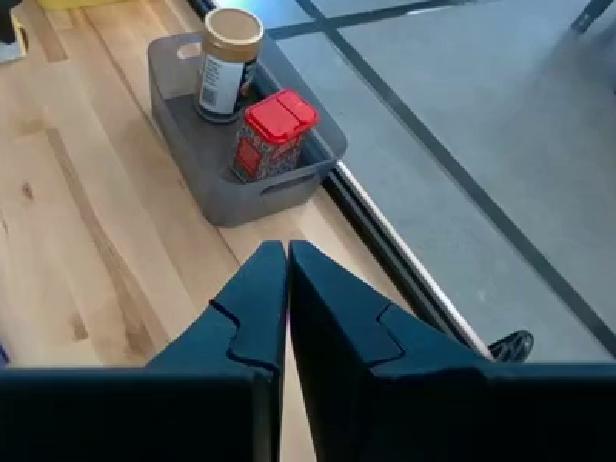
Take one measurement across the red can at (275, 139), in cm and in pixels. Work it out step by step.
Physical size ≈ 6.1 cm
Edges: (243, 124), (300, 151)
Size in pixels = √((300 - 243)² + (151 - 124)²) = 63 px
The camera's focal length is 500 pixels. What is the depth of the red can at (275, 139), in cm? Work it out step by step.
Distance = focal length × physical size / size in pixels = 500 × 6.1 / 63 = 48.4 cm
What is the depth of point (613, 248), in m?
1.777
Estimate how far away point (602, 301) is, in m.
1.626
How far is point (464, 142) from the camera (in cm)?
195.5
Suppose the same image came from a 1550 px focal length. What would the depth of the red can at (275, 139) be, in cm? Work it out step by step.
Distance = focal length × physical size / size in pixels = 1550 × 6.1 / 63 = 150.1 cm
